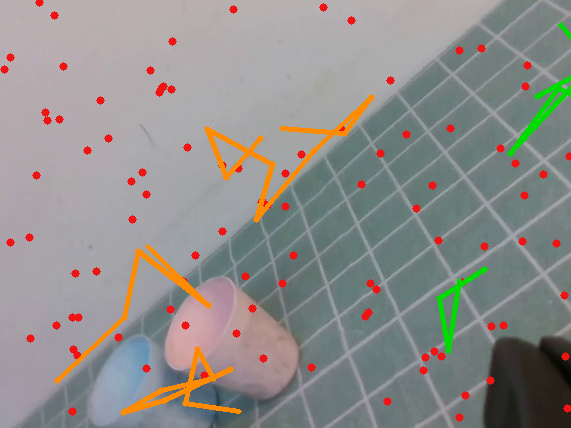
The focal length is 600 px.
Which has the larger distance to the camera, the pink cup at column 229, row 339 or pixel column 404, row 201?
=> pixel column 404, row 201
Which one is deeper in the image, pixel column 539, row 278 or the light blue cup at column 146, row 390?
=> the light blue cup at column 146, row 390
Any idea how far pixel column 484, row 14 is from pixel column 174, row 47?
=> 10.9 inches
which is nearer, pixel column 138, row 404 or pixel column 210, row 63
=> pixel column 138, row 404
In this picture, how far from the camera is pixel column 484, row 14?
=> 21.5 inches
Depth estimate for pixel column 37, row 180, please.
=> 22.7 inches
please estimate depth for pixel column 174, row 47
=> 20.6 inches
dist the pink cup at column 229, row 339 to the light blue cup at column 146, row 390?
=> 3.4 inches
